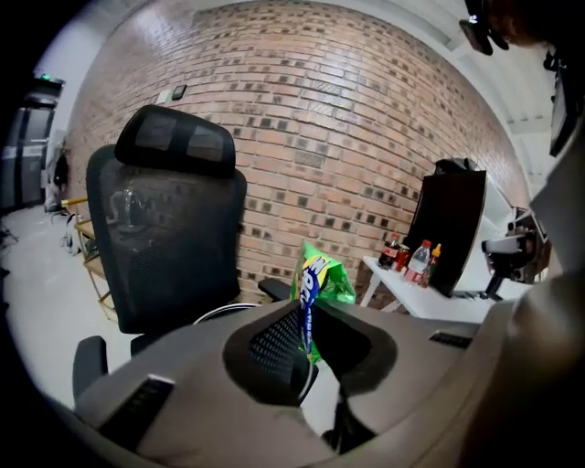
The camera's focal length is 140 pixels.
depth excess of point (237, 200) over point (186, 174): 14.2 centimeters
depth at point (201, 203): 38.9 centimeters
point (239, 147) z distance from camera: 51.7 centimeters
